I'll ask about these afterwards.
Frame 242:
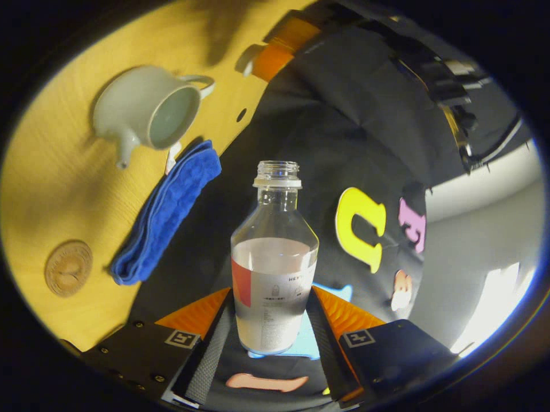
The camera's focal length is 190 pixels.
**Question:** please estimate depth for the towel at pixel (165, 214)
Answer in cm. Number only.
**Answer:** 27.1

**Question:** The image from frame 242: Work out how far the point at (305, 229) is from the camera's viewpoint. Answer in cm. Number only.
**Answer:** 10.5

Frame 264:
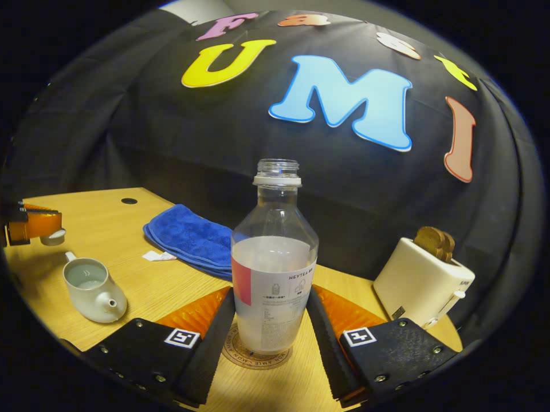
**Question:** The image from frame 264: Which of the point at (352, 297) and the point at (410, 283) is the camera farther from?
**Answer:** point at (352, 297)

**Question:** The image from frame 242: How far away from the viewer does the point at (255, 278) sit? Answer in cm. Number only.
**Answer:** 8.9

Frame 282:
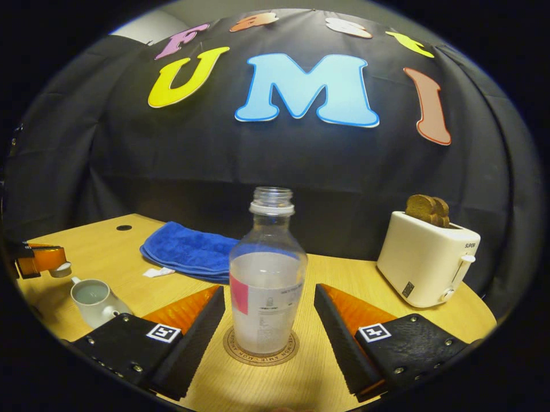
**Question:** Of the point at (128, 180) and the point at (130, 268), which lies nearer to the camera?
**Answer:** point at (130, 268)

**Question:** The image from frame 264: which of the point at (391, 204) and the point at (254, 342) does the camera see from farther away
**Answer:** point at (391, 204)

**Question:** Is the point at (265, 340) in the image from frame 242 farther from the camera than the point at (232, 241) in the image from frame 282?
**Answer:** no

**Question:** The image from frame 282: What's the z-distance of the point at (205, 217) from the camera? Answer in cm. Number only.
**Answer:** 48.3

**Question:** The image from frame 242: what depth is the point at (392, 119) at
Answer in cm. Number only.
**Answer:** 73.6

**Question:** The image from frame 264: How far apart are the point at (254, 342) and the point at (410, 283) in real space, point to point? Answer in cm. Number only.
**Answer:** 27.7

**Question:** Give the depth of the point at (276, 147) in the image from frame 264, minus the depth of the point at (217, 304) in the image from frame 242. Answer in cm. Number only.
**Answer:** 31.0

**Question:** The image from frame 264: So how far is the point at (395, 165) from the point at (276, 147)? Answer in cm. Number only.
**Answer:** 28.2

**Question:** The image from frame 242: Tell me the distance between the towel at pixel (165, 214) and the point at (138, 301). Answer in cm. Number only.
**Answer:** 29.4

